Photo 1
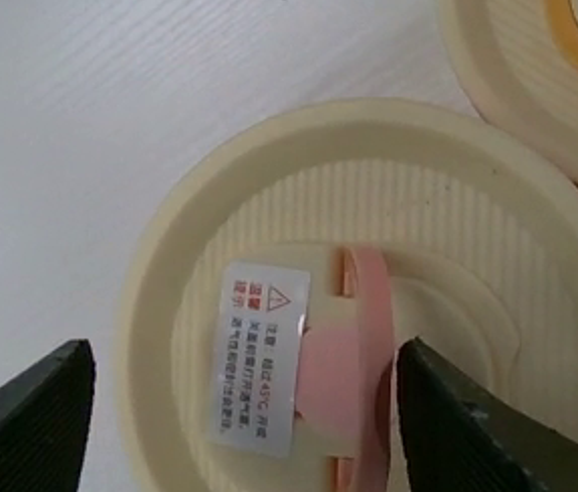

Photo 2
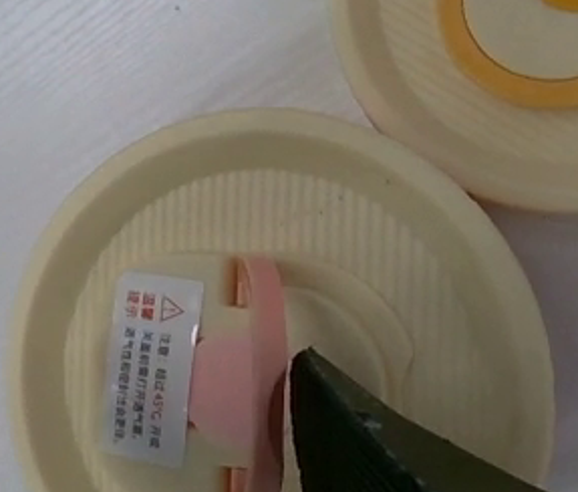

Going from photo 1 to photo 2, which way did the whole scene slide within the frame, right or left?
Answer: left
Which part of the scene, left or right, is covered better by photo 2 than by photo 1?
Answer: right
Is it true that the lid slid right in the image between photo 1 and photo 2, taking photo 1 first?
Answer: no
